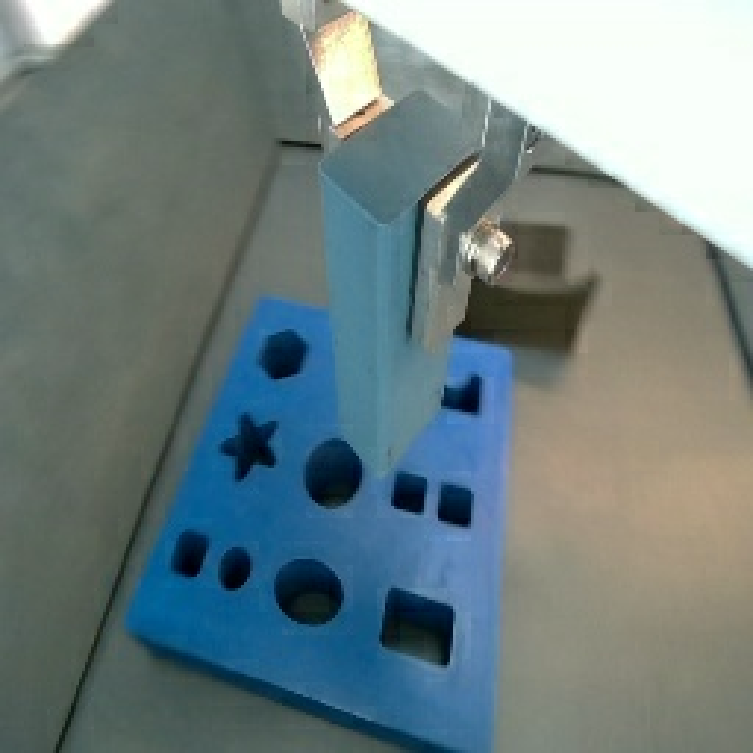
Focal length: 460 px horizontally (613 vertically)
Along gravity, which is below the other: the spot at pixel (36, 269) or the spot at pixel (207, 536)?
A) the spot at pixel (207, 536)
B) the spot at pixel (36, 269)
A
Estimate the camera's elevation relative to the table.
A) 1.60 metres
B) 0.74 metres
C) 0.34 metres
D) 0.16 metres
C
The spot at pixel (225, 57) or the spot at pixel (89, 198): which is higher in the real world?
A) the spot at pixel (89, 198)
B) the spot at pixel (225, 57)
A
